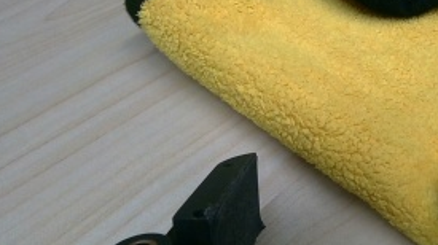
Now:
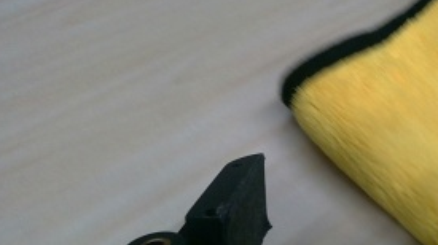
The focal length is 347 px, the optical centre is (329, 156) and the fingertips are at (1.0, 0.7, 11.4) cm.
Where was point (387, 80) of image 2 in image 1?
[256, 0]
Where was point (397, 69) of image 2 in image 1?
out of view
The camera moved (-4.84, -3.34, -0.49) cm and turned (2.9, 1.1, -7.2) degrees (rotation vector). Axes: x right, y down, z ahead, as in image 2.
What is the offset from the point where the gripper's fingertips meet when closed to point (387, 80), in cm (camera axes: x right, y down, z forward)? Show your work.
In image 1: (256, 0)
Lens distortion: small
Corrected for the turn = (256, 0) rotated by (-2.9, -1.1, 7.2) degrees = (269, 12)
Disparity in x = 269 - 387 = -118 px
Pixels from centre = 269 - 329 = -60 px
Depth = (focal length * move right - pixels from centre * move ahead) / disparity = (347 * (-4.84) - (-60) * (-0.49)) / (-118) = (-1679.48 - 29.4) / (-118) = -1708.88 / (-118) = 14.5 cm
Right of the camera = (x - centre x) * depth / focal length = (387 - 329) * 14.5 / 347 = 2.4 cm
Down from the camera = (y - centre y) * depth / focal length = (80 - 156) * 14.5 / 347 = -3.2 cm
From the fingertips = (right, down, depth) - fingertips = (2.4, -3.2, 14.5) - (1.0, 0.7, 11.4) = (1.4, -3.9, 3.1) cm
Would the fingertips close on that exact spot? no
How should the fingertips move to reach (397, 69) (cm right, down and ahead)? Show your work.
In image 1: out of view, so can't triangulate
Depth ~ 16.1 cm
Right of the camera = (x - centre x) * depth / focal length = (397 - 329) * 16.1 / 347 = 3.2 cm
Down from the camera = (y - centre y) * depth / focal length = (69 - 156) * 16.1 / 347 = -4.0 cm
From the fingertips = (right, down, depth) - fingertips = (3.2, -4.0, 16.1) - (1.0, 0.7, 11.4) = (2.2, -4.7, 4.7) cm
Would the fingertips close on that exact spot? no
